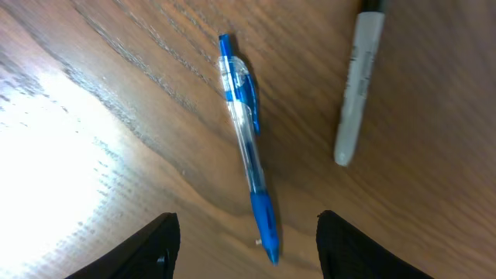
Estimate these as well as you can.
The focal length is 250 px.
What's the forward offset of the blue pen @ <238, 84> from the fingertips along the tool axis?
Approx. 0.060 metres.

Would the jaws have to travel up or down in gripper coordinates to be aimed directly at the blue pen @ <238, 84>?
Up.

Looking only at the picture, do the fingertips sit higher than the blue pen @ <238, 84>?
No.

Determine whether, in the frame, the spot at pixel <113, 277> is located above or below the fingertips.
Below.

